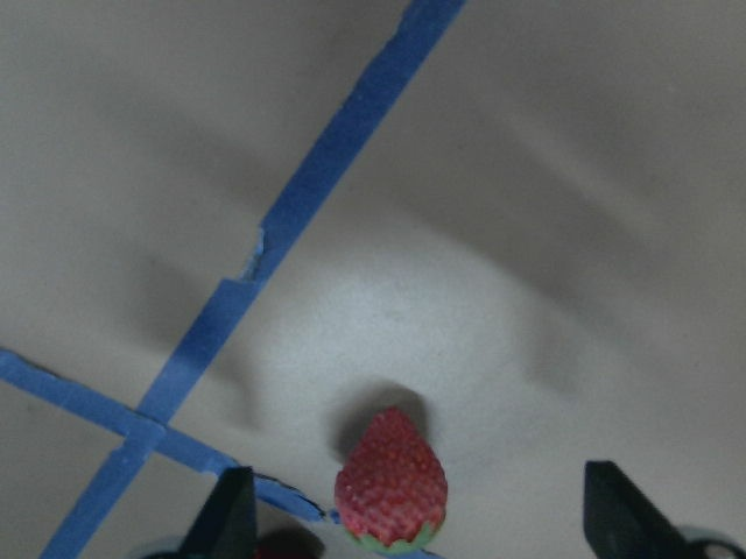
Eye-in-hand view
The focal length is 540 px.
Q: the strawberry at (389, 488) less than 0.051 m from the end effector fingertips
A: Yes
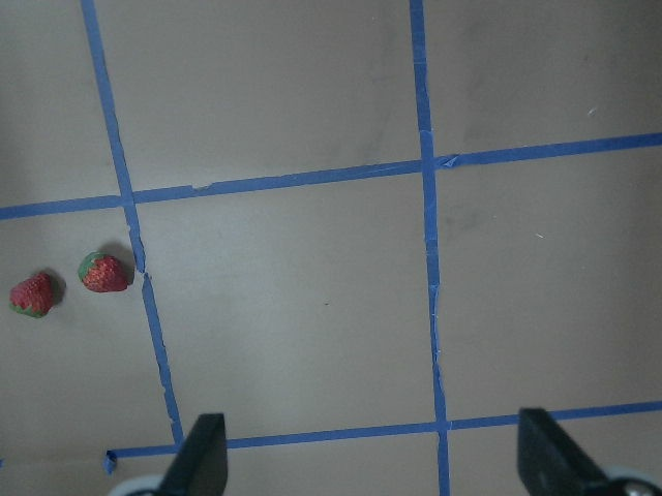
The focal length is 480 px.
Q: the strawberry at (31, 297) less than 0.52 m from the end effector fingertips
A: Yes
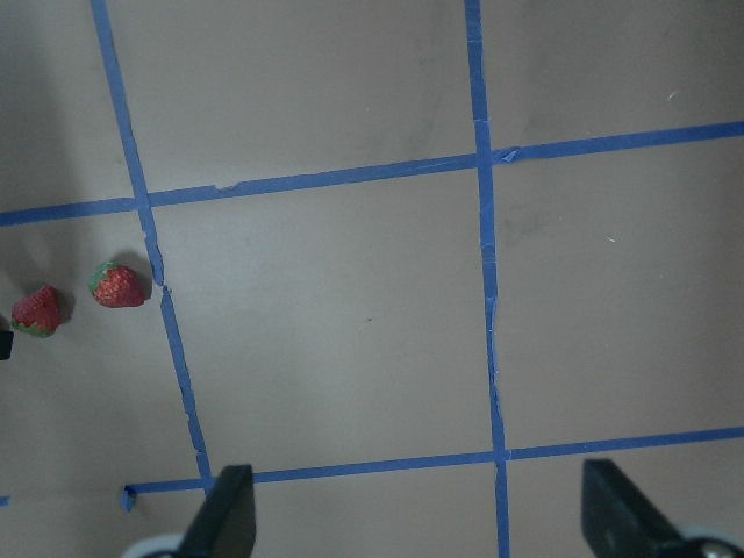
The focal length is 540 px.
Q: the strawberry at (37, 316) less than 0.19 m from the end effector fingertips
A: No
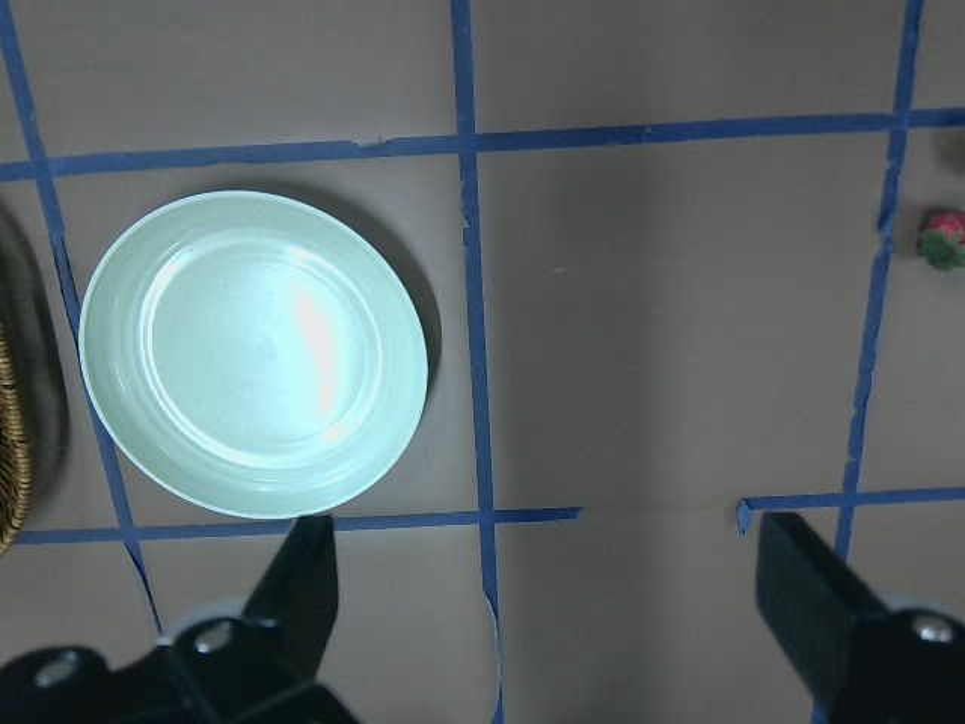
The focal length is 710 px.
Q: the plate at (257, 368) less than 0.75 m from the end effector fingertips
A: Yes
